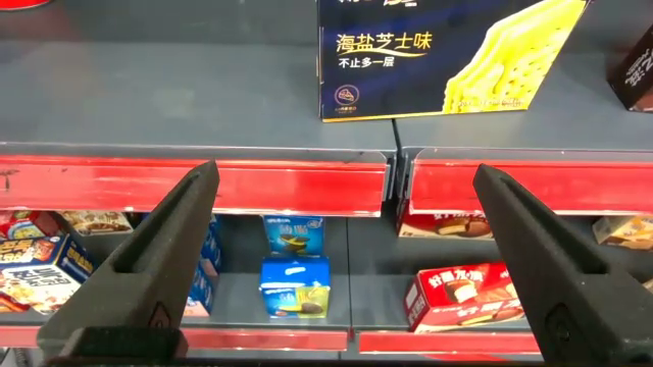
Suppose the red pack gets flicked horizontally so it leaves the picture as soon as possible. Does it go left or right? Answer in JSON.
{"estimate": "right"}
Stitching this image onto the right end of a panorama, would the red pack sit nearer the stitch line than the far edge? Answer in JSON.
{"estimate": "no"}
